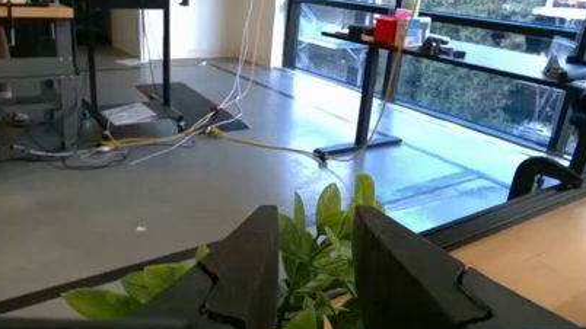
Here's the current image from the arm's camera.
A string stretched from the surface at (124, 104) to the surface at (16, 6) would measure 1.07 m.
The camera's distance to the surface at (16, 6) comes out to 2.30 m.
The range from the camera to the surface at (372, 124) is 3.75 m.
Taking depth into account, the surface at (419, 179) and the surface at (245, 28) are 3.10 m apart.
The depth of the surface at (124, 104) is 3.27 m.
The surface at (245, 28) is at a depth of 5.21 m.
